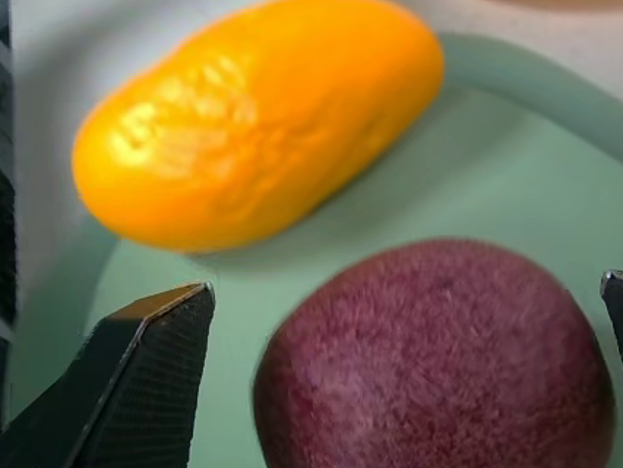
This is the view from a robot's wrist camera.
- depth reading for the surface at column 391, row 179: 0.172 m
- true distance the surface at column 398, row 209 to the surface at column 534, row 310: 0.083 m
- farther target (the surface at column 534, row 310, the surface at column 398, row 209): the surface at column 398, row 209
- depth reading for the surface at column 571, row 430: 0.078 m
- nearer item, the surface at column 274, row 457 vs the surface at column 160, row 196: the surface at column 274, row 457
